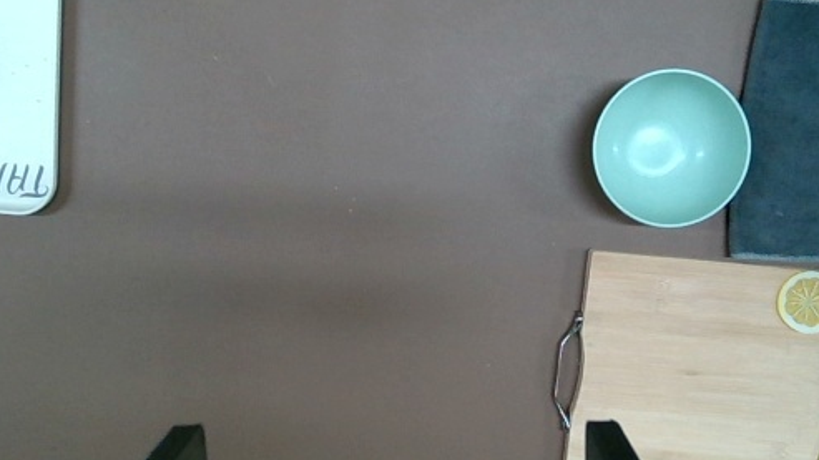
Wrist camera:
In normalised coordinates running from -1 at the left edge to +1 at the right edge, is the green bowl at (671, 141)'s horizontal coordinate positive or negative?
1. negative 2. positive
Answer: 2
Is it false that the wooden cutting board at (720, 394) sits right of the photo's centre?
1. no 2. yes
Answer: 1
